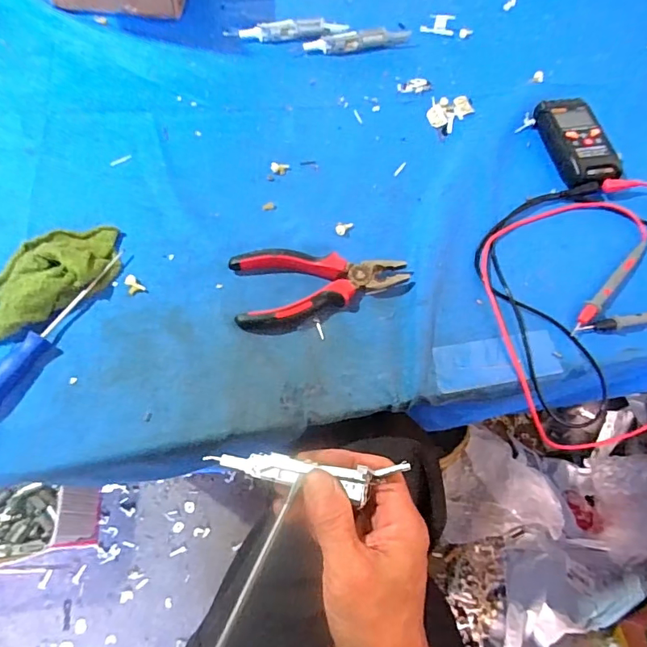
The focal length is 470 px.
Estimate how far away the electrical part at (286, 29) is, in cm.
57.9
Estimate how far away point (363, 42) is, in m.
0.571
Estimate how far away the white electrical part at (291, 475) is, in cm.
31.9
